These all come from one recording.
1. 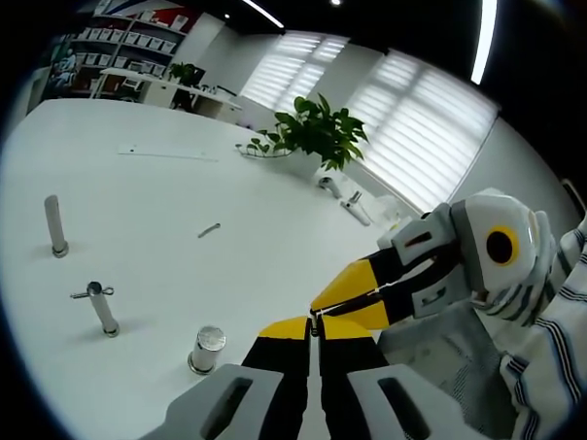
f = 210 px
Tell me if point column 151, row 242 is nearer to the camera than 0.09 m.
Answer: nope
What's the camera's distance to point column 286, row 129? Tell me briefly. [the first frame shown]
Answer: Close to 0.761 m.
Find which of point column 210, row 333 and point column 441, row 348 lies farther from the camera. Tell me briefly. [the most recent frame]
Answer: Point column 441, row 348, I'd say.
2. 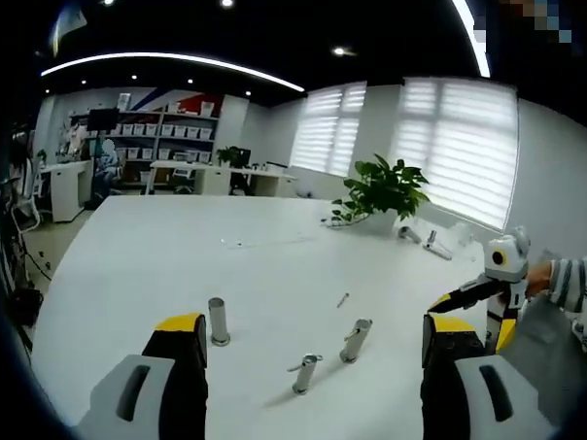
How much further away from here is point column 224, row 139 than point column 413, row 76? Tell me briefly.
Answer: 2.718 m.
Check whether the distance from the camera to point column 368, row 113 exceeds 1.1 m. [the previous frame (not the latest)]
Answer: yep
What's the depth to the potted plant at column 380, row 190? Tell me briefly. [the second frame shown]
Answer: It's roughly 0.833 m from the lens.
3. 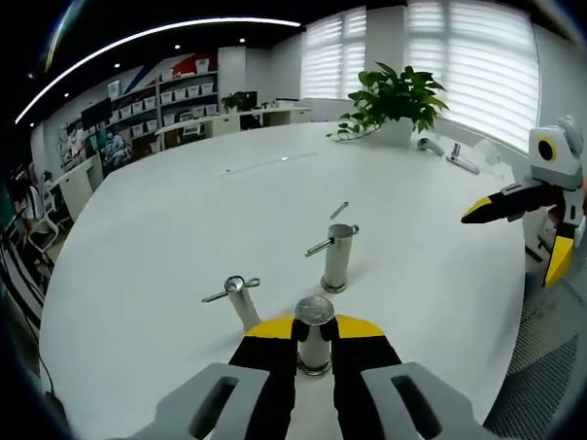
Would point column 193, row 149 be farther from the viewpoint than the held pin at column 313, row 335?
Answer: yep
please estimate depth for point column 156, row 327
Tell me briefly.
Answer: Point column 156, row 327 sits about 0.144 m away.
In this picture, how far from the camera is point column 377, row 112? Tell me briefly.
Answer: Somewhere near 0.662 m.
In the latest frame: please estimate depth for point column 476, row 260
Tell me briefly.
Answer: I'd say 0.193 m.
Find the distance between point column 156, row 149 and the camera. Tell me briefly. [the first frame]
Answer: Around 0.406 m.
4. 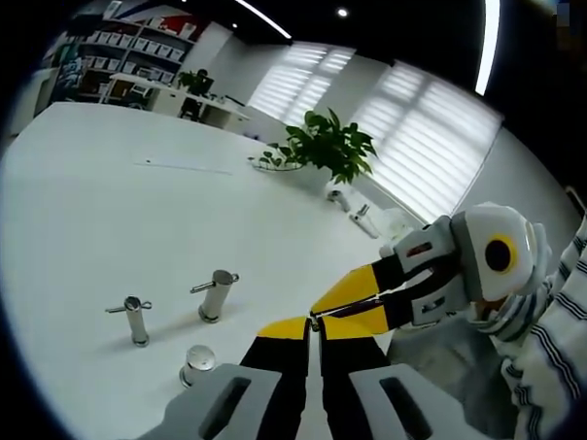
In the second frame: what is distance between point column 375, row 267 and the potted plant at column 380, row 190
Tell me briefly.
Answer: Best guess: 0.431 m.
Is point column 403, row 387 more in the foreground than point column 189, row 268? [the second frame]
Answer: yep
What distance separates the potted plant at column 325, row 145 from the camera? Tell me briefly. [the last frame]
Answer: Somewhere near 0.786 m.
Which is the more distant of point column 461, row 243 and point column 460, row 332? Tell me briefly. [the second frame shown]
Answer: That would be point column 461, row 243.
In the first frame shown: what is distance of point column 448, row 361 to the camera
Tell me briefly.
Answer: Roughly 0.165 m from the viewpoint.
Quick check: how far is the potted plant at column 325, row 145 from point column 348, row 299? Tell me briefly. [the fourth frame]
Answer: Approximately 0.756 m.
